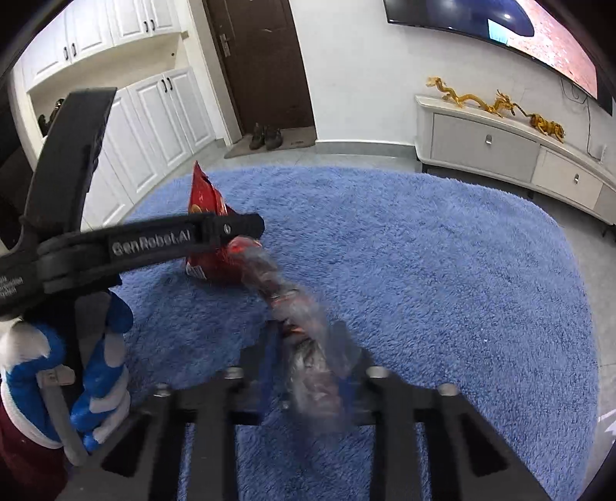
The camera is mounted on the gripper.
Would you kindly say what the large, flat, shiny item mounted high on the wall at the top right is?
A television
Which object lies further away from the lens, point (140, 168) or the spot located at (285, 297)?
Point (140, 168)
Estimate the distance from the camera to point (213, 195). I need it in mm. A rough figure will do.
131 mm
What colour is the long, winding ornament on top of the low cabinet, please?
Gold
What's the range from the camera to point (474, 242) in mm? A rough figure will do.
138 mm
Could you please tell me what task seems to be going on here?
Picking up packets with grippers
Estimate how far from the lens point (283, 123) is. I need it in mm. A rough figure will do.
1835 mm
